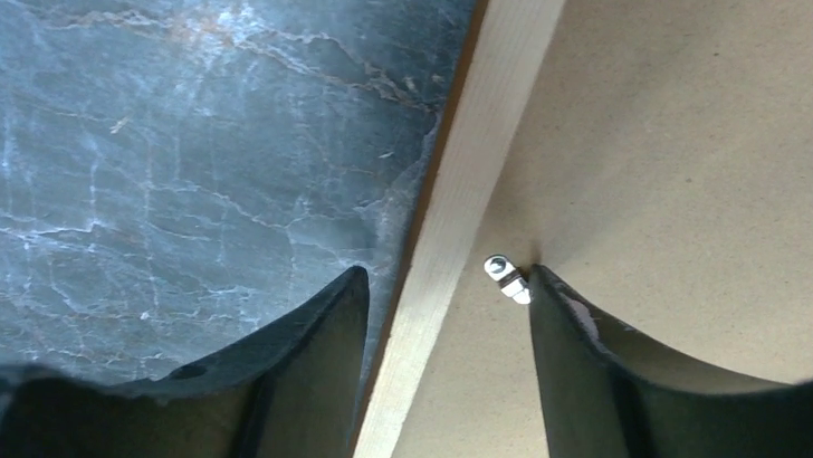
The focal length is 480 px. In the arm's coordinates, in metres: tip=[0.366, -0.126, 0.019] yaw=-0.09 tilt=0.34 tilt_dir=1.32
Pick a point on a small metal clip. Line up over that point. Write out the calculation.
Small metal clip: at (501, 272)
Where the gripper would land: (446, 278)
Gap right in the picture ≈ 0.018 m
Gap up in the picture ≈ 0.000 m
Picture right, in the arm's axes = (cos(yaw), sin(yaw)) = (cos(-0.09), sin(-0.09)) = (0.996, -0.090)
Picture up, in the arm's axes = (-sin(yaw), cos(yaw)) = (0.090, 0.996)
Move = gap right * picture right + gap up * picture up = 0.018 * (0.996, -0.090) + 0.000 * (0.090, 0.996) = (0.018, -0.002) m
Goal = tip + move = (0.366, -0.126) + (0.018, -0.002) = (0.384, -0.128) m
Length of the move = sqrt(0.018^2 + (-0.002)^2) = 0.018 m
Lined up already (within 0.02 m)? 0.018 < 0.02, so yes
